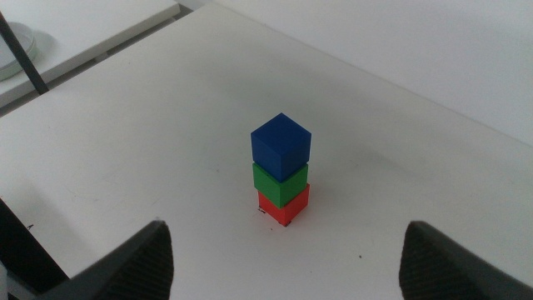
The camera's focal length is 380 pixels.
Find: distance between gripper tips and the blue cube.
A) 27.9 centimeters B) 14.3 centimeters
A
